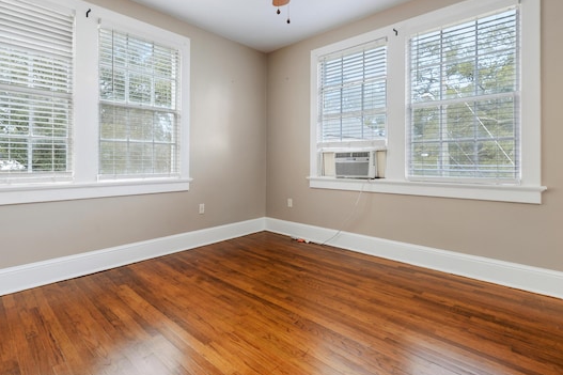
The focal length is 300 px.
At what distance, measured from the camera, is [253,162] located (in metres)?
4.28

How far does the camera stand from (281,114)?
4.19 m

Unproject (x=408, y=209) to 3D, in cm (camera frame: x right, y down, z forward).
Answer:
(129, 22, 310)

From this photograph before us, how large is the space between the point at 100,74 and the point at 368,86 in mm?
2728

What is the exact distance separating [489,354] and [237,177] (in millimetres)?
3123

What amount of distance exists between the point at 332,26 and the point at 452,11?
1267 millimetres

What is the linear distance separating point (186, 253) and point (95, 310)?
4.23ft

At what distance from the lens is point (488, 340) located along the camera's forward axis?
180 cm

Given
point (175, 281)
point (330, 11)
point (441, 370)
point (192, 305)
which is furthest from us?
point (330, 11)

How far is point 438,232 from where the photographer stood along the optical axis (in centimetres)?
293

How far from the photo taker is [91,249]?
2753 millimetres

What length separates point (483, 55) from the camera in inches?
102

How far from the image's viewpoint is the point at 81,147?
2.63m

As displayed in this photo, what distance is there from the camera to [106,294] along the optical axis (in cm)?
232

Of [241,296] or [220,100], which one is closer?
[241,296]

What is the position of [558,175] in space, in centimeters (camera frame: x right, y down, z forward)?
(211, -10, 234)

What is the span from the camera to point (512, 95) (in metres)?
2.47

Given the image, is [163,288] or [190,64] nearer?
[163,288]

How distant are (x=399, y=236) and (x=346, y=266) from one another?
667 millimetres

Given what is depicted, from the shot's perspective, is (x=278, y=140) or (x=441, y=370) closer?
(x=441, y=370)

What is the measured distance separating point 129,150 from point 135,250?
1.03m

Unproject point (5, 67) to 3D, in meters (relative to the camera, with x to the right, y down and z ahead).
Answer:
(-2.15, -0.94, 2.23)

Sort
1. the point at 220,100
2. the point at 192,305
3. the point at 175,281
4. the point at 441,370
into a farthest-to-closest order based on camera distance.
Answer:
the point at 220,100
the point at 175,281
the point at 192,305
the point at 441,370
